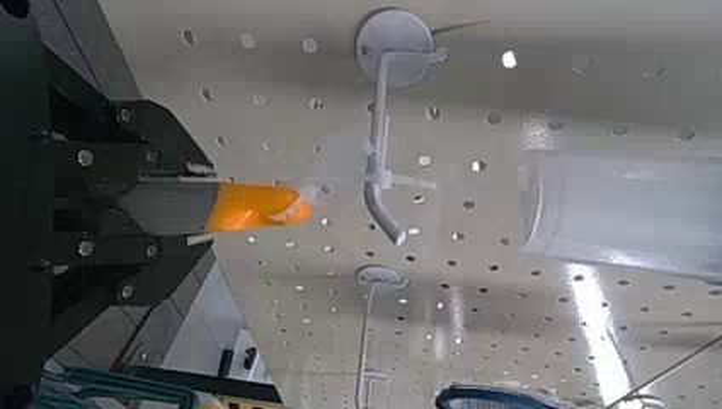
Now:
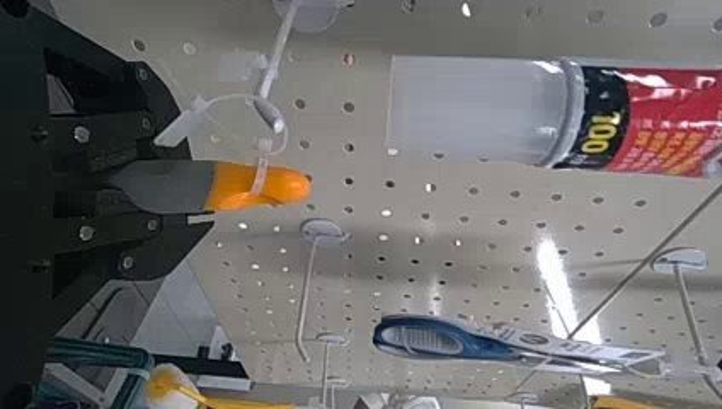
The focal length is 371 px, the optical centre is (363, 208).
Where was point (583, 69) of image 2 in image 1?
moved
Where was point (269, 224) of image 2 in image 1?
[323, 267]
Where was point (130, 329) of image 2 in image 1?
[165, 343]
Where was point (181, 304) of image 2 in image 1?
[208, 308]
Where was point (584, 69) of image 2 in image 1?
moved
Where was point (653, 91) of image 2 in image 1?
out of view
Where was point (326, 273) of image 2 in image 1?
[377, 315]
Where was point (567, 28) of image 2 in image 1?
[695, 85]
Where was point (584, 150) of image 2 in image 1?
out of view
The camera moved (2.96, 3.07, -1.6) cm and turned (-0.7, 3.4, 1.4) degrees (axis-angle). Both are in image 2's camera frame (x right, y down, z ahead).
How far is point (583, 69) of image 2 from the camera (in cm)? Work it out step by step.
Match in image 1: it moved, so can't triangulate
Depth by eye ≈ 10.5 cm
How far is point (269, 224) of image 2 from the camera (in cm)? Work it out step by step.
Match in image 1: (323, 267)
Lens distortion: small
Without the rotation = (323, 267) rotated by (0.7, -3.4, -1.4) degrees = (302, 264)
Parallax in y = 264 - 224 = 40 px
Pixels from centre = 264 - 208 = 56 px
Depth = (focal length · move down - pixels from centre · move ahead) / parallax = (371 · 3.07 - 56 · (-1.6)) / 40 = (1138.97 - (-89.6)) / 40 = 1228.57 / 40 = 30.7 cm
